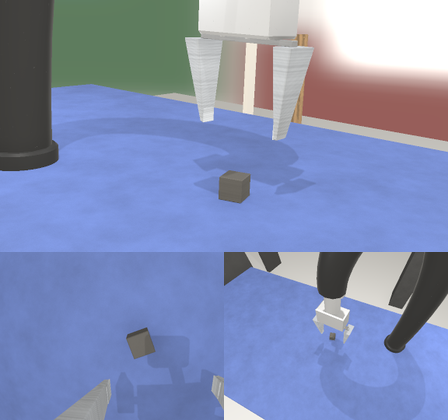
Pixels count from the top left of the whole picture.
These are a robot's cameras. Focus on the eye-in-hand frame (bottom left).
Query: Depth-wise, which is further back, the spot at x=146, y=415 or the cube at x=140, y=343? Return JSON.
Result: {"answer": "spot at x=146, y=415"}
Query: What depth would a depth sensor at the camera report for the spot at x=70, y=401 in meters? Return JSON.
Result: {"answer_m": 0.25}
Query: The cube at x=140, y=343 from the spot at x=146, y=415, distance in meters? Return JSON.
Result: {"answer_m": 0.12}
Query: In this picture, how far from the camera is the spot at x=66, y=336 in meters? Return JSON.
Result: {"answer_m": 0.23}
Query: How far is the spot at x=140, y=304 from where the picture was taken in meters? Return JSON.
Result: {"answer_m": 0.21}
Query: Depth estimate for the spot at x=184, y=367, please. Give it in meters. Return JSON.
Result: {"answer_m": 0.21}
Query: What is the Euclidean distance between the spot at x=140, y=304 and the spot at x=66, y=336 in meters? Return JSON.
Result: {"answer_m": 0.10}
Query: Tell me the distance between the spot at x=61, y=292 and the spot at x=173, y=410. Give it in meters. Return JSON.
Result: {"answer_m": 0.22}
